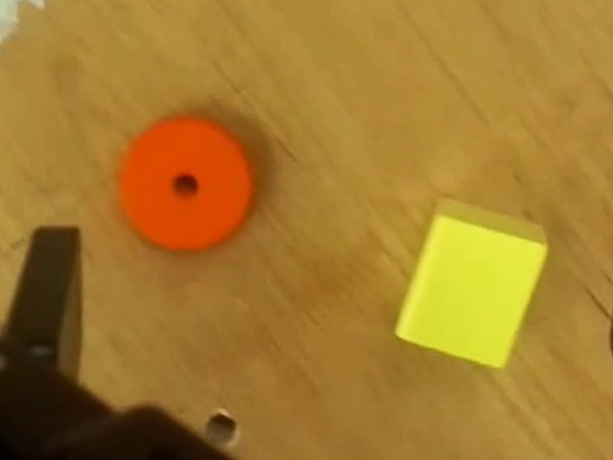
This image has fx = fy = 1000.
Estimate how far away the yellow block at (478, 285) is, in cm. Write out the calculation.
Physical span ~ 2.9 cm
Edge pixels: (416, 265), (530, 303)
Span in pixels = sqrt((530 - 416)**2 + (303 - 265)**2) = 120 px
Distance = focal length * physical span / span in pixels = 1000 * 2.9 / 120 = 24.2 cm
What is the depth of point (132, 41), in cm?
27.8
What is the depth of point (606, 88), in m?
0.27
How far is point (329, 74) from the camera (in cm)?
27.3
